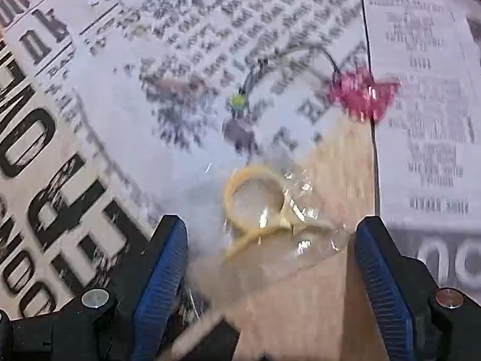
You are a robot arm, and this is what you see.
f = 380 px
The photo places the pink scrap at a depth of fifteen centimetres.
